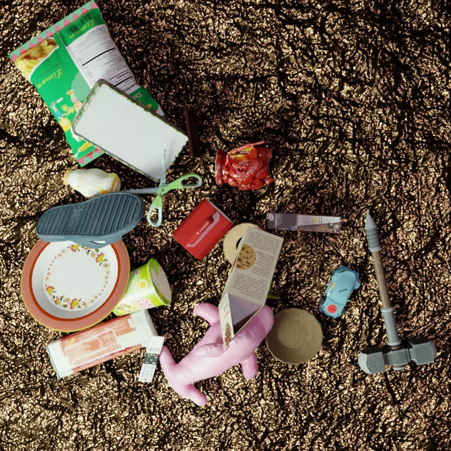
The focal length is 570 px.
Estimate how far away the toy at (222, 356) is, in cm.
113.7
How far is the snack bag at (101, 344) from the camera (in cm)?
118.9
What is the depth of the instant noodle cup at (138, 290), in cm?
115.2
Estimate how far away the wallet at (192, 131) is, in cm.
110.3
